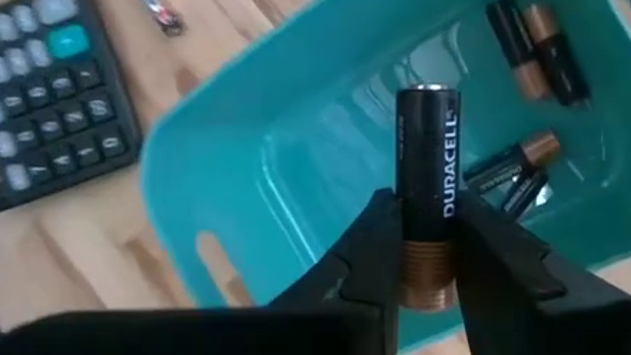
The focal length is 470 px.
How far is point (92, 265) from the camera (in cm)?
31.2
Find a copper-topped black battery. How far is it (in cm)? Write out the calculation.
Pixel: (505, 16)
Edge pixels: (497, 0), (540, 97)
Span in the image = sqrt((540 - 497)**2 + (97 - 0)**2) = 106 px
Actual span ~ 4.9 cm
Depth = focal length * actual span / span in the image = 470 * 4.9 / 106 = 21.7 cm
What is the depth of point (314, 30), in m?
0.186
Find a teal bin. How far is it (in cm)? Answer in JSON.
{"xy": [269, 161], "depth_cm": 26.5}
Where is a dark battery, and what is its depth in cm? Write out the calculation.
Pixel: (530, 153)
Edge pixels: (467, 183), (558, 142)
Span in the image = sqrt((558 - 467)**2 + (183 - 142)**2) = 100 px
Actual span ~ 4.8 cm
Depth = focal length * actual span / span in the image = 470 * 4.8 / 100 = 22.6 cm
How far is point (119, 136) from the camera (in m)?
0.274
